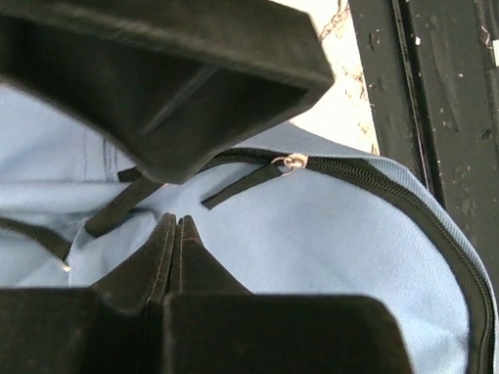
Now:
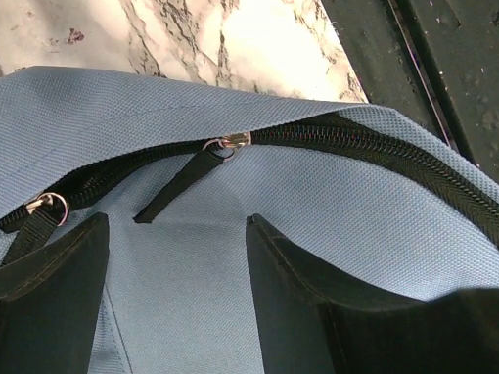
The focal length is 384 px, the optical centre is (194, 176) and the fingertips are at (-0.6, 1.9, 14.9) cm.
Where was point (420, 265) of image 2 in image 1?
[400, 280]
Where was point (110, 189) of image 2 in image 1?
[195, 175]
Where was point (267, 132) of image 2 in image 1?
[319, 161]
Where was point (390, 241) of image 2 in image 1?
[384, 258]
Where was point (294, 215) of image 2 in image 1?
[320, 226]
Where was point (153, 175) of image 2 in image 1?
[227, 173]
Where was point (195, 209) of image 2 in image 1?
[246, 206]
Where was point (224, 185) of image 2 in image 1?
[274, 193]
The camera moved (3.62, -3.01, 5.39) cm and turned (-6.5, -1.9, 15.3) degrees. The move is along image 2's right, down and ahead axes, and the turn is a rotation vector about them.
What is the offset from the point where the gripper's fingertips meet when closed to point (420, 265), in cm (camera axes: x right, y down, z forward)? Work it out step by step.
Same point in image 1: (400, 280)
Lens distortion: small
Without the rotation = (400, 280) rotated by (6.5, 1.9, -15.3) degrees = (428, 177)
Disparity in y = 177 - 265 = -88 px
Pixels from centre = 177 - 176 = 1 px
Depth = (focal length × move down - pixels from centre × move ahead) / disparity = (384 × (-3.01) - 1 × 5.39) / (-88) = (-1155.84 - 5.39) / (-88) = -1161.23 / (-88) = 13.2 cm
Right of the camera = (x - centre x) × depth / focal length = (420 - 194) × 13.2 / 384 = 7.8 cm
Down from the camera = (y - centre y) × depth / focal length = (265 - 176) × 13.2 / 384 = 3.1 cm
Offset = (right, down, depth) - fingertips = (7.8, 3.1, 13.2) - (-0.6, 1.9, 14.9) = (8.4, 1.2, -1.7) cm
Would closing now pinch that exact spot? no
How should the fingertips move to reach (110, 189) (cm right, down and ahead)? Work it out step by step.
Same point in image 1: (195, 175)
Lens distortion: small
Without the rotation = (195, 175) rotated by (6.5, 1.9, -15.3) degrees = (202, 130)
Disparity in x = 202 - 110 = 92 px
Pixels from centre = 202 - 194 = 8 px
Depth = (focal length × move right - pixels from centre × move ahead) / disparity = (384 × 3.62 - 8 × 5.39) / 92 = (1390.08 - 43.12) / 92 = 1346.96 / 92 = 14.6 cm
Right of the camera = (x - centre x) × depth / focal length = (110 - 194) × 14.6 / 384 = -3.2 cm
Down from the camera = (y - centre y) × depth / focal length = (189 - 176) × 14.6 / 384 = 0.5 cm
Offset = (right, down, depth) - fingertips = (-3.2, 0.5, 14.6) - (-0.6, 1.9, 14.9) = (-2.6, -1.4, -0.3) cm
Would closing now pinch that exact spot? maybe
